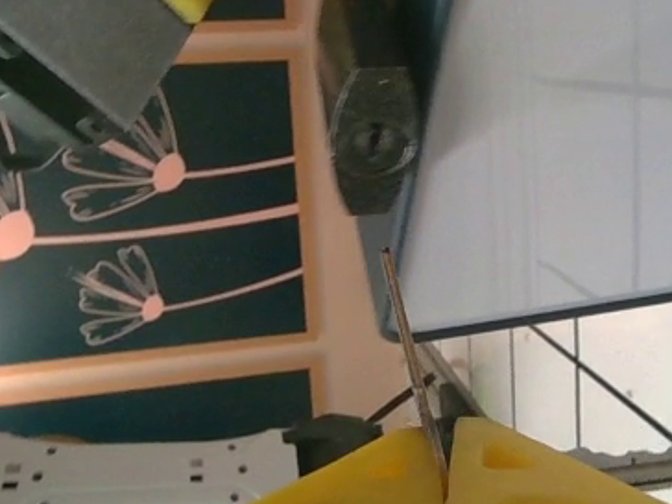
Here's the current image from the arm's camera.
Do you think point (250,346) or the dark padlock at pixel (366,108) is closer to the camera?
The dark padlock at pixel (366,108)
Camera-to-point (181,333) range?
About 834 mm
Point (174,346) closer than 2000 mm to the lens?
Yes
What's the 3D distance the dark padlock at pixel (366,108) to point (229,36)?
About 699 mm
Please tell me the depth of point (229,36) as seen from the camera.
About 765 mm
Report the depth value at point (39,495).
About 468 mm
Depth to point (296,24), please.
About 767 mm
